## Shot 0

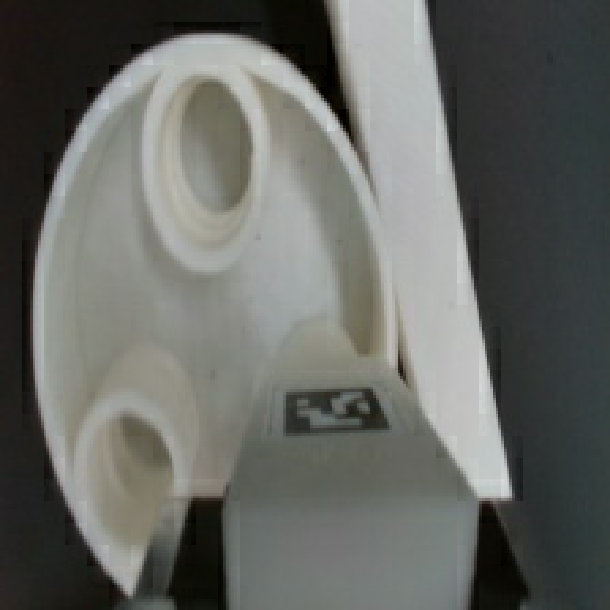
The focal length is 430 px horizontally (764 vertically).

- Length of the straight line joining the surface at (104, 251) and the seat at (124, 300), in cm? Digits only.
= 1.0
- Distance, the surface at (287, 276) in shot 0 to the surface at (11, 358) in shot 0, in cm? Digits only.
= 9.7
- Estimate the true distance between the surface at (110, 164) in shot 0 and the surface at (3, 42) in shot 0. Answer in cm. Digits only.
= 4.1
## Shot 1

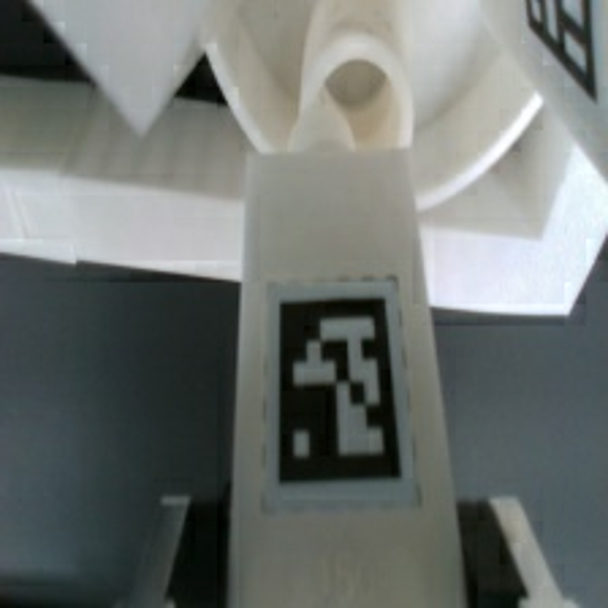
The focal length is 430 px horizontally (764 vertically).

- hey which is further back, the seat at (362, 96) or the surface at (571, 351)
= surface at (571, 351)
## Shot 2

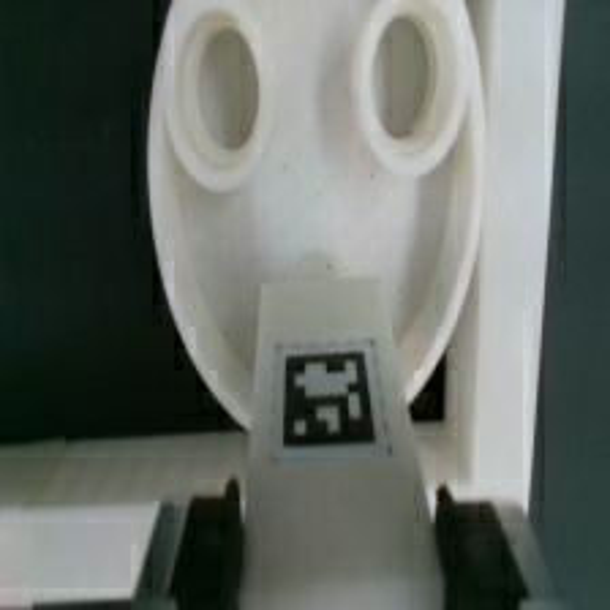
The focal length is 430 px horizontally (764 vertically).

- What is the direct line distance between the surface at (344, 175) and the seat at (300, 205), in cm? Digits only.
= 1.6
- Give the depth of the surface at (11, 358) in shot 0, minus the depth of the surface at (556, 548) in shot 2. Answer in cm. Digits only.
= -3.4
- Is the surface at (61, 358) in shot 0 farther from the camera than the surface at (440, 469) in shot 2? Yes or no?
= No
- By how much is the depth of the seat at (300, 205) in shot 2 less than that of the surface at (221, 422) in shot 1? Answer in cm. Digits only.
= 8.6
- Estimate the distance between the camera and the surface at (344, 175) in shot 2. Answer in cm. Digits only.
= 14.9
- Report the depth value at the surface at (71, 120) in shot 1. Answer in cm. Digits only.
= 14.6
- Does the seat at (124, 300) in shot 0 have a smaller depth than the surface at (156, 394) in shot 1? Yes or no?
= Yes
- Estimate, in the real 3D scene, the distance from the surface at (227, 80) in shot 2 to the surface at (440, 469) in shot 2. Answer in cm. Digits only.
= 10.4
